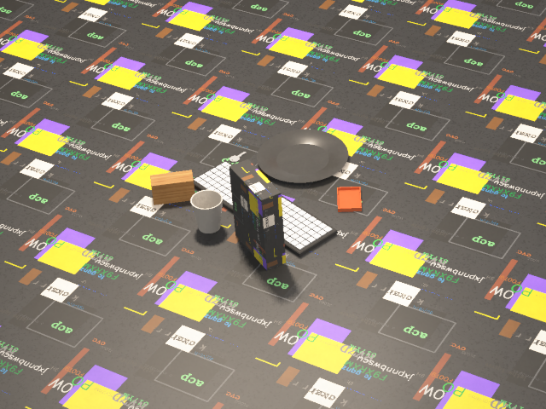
(1) depth from camera for the plate at column 302, row 156
Solution: 380 centimetres
(2) Measure the straight-line distance from the plate at column 302, row 156 to the cup at column 207, row 210.
Solution: 41 centimetres
(3) For this image, determine the depth of the block at column 172, row 187.
Solution: 364 centimetres
